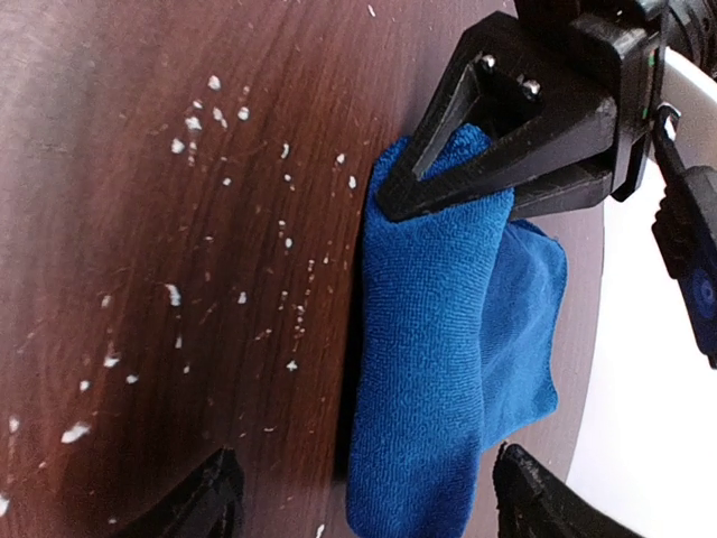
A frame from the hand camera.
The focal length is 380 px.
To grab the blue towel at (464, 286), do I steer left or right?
Right, no doubt.

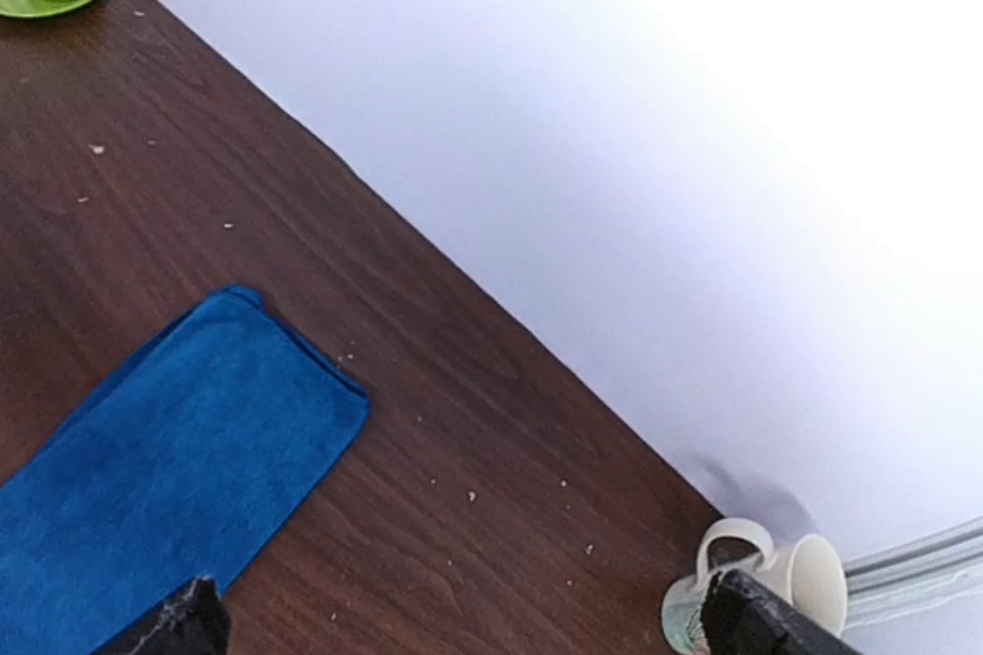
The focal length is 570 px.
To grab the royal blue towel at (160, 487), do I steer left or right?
Left, no doubt.

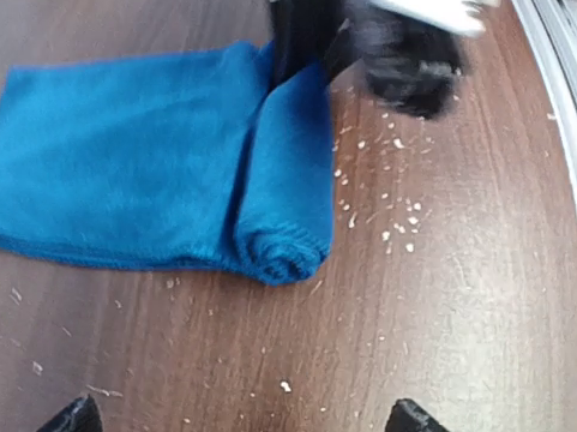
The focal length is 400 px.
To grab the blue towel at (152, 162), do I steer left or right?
Left, no doubt.

